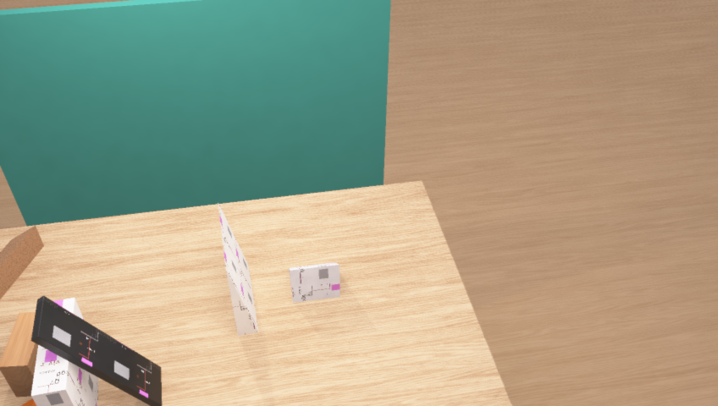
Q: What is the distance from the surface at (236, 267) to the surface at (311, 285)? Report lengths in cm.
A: Approx. 10.4 cm.
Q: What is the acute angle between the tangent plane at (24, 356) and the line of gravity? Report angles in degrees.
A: Approx. 90 deg.
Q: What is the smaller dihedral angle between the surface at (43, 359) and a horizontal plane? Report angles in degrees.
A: Approx. 0 deg.
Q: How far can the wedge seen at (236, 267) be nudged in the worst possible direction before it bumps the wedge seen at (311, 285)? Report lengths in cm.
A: Approx. 5.2 cm.
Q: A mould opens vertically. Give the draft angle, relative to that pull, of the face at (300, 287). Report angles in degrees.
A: Approx. 0 deg.
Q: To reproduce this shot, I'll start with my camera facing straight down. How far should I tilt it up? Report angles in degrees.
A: Approx. 48 deg.
